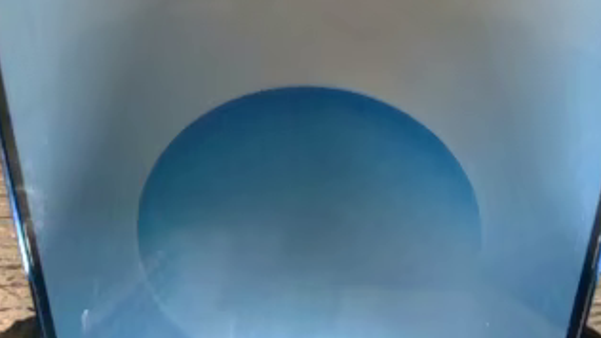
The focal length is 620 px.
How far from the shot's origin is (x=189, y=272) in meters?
0.082

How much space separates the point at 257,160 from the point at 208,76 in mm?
12

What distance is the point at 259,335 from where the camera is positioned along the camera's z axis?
0.283ft

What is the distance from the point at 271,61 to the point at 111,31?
0.058 feet

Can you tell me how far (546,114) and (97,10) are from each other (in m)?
0.052

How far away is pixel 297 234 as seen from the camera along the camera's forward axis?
79mm

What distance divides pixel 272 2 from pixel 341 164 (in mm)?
21

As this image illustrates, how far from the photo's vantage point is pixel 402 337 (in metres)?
0.086

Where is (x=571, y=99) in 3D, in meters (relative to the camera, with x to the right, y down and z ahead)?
(0.032, -0.008, 0.071)

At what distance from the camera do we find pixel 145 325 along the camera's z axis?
86 mm

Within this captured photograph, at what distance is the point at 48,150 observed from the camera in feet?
0.245

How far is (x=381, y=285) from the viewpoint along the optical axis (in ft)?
0.270

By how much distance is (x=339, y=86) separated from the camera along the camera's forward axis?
2.76 inches

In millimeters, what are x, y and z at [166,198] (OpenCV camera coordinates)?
(-16, 4, 77)

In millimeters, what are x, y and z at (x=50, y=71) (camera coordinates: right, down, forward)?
(-28, -11, 70)

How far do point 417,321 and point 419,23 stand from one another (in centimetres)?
4.1

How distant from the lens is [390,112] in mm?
72
